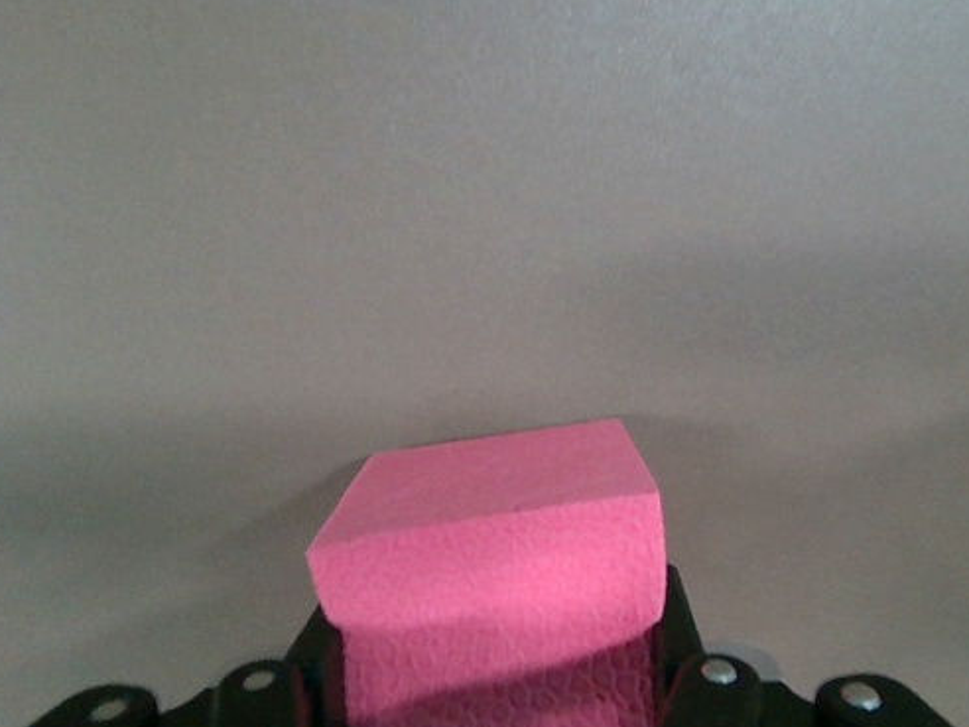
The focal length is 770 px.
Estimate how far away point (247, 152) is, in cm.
18.0
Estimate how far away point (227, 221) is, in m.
0.18
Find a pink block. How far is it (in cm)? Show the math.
Pixel: (487, 570)
Edge pixels: (346, 640), (662, 595)
Size in the image = sqrt((662 - 346)**2 + (640 - 595)**2) = 319 px
Real size ~ 5.6 cm
Distance = focal length * real size / size in the image = 770 * 5.6 / 319 = 13.5 cm
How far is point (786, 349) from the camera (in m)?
0.20
